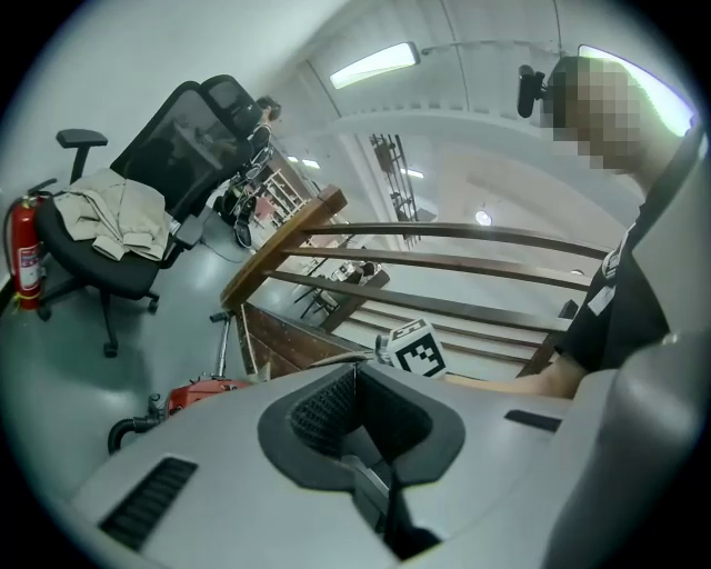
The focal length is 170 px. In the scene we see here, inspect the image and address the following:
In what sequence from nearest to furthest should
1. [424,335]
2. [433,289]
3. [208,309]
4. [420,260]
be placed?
[424,335]
[420,260]
[208,309]
[433,289]

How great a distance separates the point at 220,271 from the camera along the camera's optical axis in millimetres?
1504

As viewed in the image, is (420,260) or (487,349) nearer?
(420,260)

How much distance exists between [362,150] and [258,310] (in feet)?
11.153

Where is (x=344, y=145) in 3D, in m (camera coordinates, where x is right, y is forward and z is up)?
(-0.205, 2.681, 2.617)

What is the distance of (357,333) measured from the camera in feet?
7.374

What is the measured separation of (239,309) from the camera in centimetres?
129.8

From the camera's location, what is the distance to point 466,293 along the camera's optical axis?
195.8 centimetres

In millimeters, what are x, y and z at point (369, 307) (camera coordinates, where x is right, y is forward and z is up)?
(195, 2363, -361)

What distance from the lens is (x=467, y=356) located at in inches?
63.63

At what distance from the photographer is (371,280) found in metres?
2.396

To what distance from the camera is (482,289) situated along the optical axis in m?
1.889

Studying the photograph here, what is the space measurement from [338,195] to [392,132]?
4.749 ft

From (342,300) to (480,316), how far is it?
2.008 metres

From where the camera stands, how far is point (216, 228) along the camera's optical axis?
6.502ft

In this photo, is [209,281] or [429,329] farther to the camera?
[209,281]

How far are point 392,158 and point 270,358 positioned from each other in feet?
15.084
